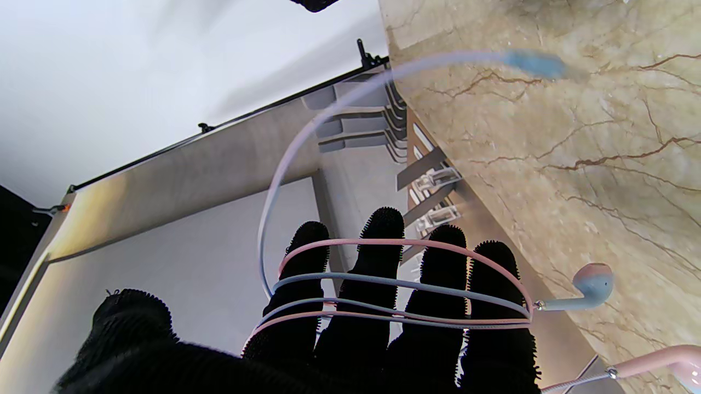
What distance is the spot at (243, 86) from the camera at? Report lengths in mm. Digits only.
1563
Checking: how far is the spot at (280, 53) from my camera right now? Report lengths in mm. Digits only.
1475
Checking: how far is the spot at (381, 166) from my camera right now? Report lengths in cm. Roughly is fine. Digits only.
74
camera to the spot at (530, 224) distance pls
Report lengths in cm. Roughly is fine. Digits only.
40
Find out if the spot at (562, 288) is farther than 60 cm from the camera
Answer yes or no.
no
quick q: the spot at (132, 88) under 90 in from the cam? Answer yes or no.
yes
